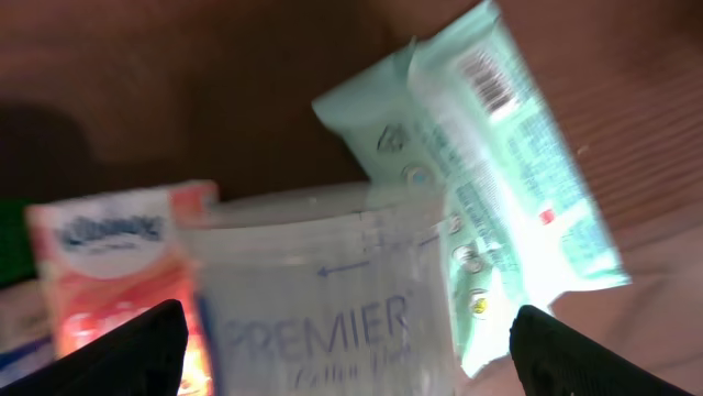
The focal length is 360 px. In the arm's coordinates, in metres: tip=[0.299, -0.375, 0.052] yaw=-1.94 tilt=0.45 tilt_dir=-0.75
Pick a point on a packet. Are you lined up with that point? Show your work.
Packet: pixel (108, 251)
Where the gripper would land: (327, 272)
Offset right in the image ~ -0.073 m
Offset up in the image ~ 0.016 m
Image right, in the arm's axes = (cos(yaw), sin(yaw)) = (cos(-1.94), sin(-1.94)) = (-0.361, -0.933)
Image up, in the arm's axes = (-sin(yaw), cos(yaw)) = (0.933, -0.361)
Move = offset right * image right + offset up * image up = -0.073 * (-0.361, -0.933) + 0.016 * (0.933, -0.361) = (0.041, 0.062) m
New position = tip + move = (0.299, -0.375) + (0.041, 0.062) = (0.340, -0.313) m
Length of the move = sqrt(0.041**2 + 0.062**2) = 0.074 m
Lined up (within 0.02 m)? 0.074 >= 0.02, so no
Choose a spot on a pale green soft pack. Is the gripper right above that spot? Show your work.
Pale green soft pack: pixel (441, 119)
Where the gripper would land: (327, 272)
Offset right in the image ~ 0.040 m
Offset up in the image ~ 0.061 m
Image right, in the arm's axes = (cos(yaw), sin(yaw)) = (cos(-1.94), sin(-1.94)) = (-0.361, -0.933)
Image up, in the arm's axes = (-sin(yaw), cos(yaw)) = (0.933, -0.361)
Move = offset right * image right + offset up * image up = 0.040 * (-0.361, -0.933) + 0.061 * (0.933, -0.361) = (0.042, -0.059) m
New position = tip + move = (0.299, -0.375) + (0.042, -0.059) = (0.341, -0.434) m
Length of the move = sqrt(0.042**2 + (-0.059)**2) = 0.072 m
Lined up (within 0.02 m)? 0.072 >= 0.02, so no
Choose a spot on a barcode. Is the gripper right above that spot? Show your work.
Barcode: pixel (481, 72)
Where the gripper would land: (327, 272)
Offset right in the image ~ 0.058 m
Offset up in the image ~ 0.081 m
Image right, in the arm's axes = (cos(yaw), sin(yaw)) = (cos(-1.94), sin(-1.94)) = (-0.361, -0.933)
Image up, in the arm's axes = (-sin(yaw), cos(yaw)) = (0.933, -0.361)
Move = offset right * image right + offset up * image up = 0.058 * (-0.361, -0.933) + 0.081 * (0.933, -0.361) = (0.055, -0.083) m
New position = tip + move = (0.299, -0.375) + (0.055, -0.083) = (0.354, -0.458) m
Length of the move = sqrt(0.055**2 + (-0.083)**2) = 0.100 m
Lined up (within 0.02 m)? 0.100 >= 0.02, so no
